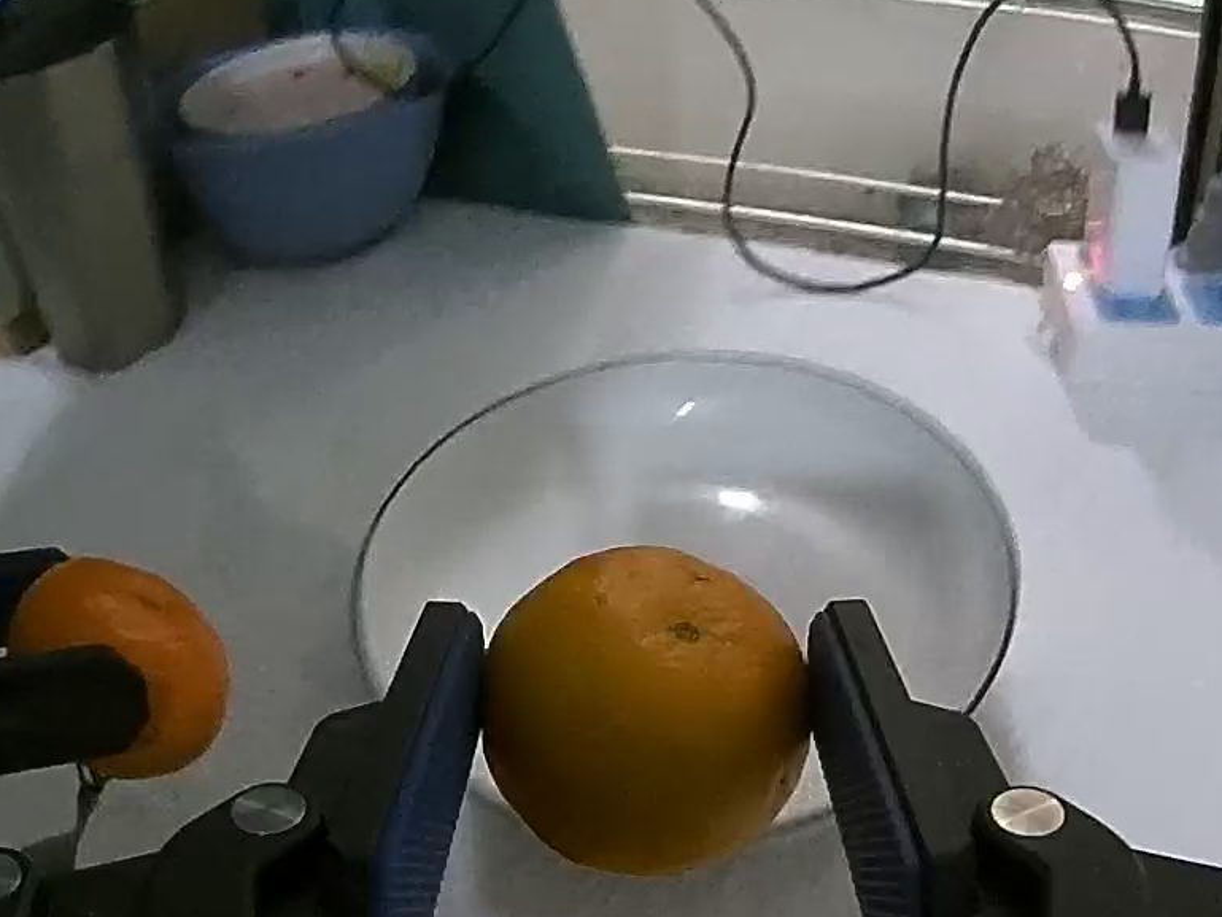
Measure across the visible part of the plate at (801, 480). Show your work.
True span ~ 17.9 cm
Edge pixels: (376, 514), (1011, 536)
Span in pixels = sqrt((1011 - 376)**2 + (536 - 514)**2) = 635 px
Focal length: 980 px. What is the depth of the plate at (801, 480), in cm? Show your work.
Depth = focal length * true span / span in pixels = 980 * 17.9 / 635 = 27.6 cm
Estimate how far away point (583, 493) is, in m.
0.307
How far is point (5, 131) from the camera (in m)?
0.319
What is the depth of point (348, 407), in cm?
36.6
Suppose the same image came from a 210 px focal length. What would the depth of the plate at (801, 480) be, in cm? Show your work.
Depth = focal length * true span / span in pixels = 210 * 17.9 / 635 = 5.9 cm
